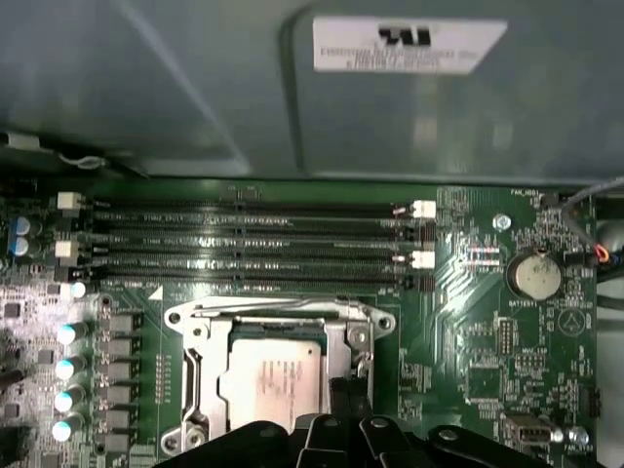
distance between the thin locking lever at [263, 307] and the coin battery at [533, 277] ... 119mm
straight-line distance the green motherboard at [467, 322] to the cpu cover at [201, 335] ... 118mm
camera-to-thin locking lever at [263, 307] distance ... 171mm
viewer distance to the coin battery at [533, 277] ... 167mm
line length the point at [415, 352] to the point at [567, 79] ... 126mm
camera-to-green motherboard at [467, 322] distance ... 172mm
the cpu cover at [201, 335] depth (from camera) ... 167mm
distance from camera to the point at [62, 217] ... 157mm
